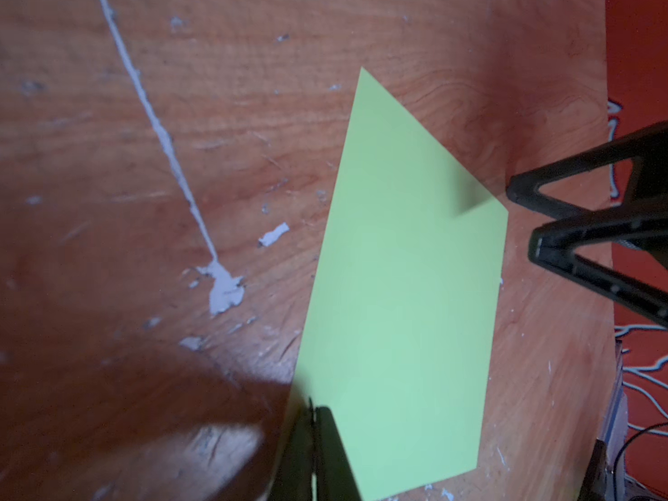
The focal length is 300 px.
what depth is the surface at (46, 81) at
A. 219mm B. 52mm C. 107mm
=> B.
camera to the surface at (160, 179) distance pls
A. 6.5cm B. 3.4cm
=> A.
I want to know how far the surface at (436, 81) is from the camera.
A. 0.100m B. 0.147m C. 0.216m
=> B.
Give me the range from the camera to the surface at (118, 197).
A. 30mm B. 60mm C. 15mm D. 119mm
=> B.
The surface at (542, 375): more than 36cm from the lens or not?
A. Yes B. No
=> B.
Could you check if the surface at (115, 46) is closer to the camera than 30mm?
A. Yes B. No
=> B.
